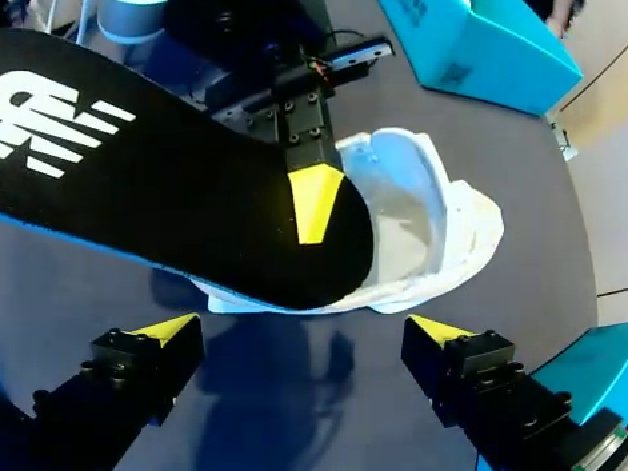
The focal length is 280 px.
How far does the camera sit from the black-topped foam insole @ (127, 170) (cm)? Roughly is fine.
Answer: 7 centimetres
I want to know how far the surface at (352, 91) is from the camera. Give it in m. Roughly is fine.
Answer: 0.31 metres
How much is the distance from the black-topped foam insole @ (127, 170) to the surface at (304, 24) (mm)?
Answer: 118 millimetres
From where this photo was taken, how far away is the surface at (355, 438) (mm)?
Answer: 213 millimetres
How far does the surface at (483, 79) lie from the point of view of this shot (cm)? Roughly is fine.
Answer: 30 centimetres
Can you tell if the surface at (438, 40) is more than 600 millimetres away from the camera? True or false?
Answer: false
